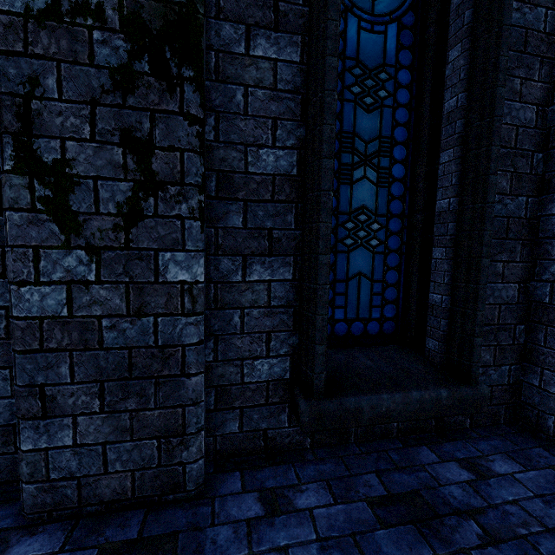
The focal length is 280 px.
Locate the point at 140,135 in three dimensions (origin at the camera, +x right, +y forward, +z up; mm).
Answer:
(-740, 1494, 763)

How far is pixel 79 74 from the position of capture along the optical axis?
1412 mm

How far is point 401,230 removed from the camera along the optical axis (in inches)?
106

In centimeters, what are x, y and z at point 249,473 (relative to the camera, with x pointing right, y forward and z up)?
(-20, 193, -137)

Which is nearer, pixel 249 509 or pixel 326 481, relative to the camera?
pixel 249 509

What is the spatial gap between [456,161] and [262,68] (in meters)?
1.62

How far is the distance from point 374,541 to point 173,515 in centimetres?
113

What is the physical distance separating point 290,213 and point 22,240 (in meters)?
1.54

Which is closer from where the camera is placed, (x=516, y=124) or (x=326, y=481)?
(x=326, y=481)

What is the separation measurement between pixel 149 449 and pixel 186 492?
0.38 metres

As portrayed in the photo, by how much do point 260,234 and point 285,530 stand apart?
1769 mm

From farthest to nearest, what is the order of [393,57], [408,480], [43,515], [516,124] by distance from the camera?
[393,57] → [516,124] → [408,480] → [43,515]

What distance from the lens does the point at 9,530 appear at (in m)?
1.51

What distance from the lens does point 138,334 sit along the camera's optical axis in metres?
1.58

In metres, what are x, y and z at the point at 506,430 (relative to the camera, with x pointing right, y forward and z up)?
(2.05, 2.49, -1.37)

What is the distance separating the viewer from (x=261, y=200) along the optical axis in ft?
6.37

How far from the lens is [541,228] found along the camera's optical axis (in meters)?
2.41

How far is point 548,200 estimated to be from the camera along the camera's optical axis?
93.0 inches

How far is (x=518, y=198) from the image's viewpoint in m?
2.39

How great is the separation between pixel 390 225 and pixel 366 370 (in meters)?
1.36

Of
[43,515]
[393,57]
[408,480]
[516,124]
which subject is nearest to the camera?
[43,515]

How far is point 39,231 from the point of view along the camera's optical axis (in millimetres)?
1439

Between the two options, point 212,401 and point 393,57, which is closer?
point 212,401
